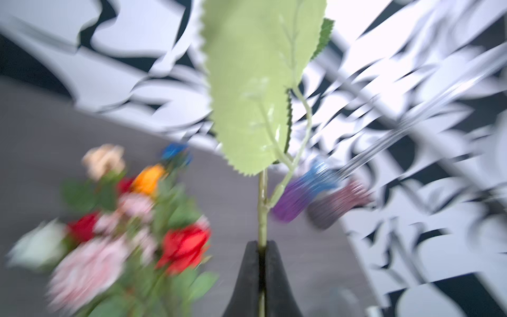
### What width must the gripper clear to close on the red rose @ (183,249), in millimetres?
roughly 73 millimetres

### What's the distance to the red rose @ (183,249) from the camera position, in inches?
roughly 11.7 inches

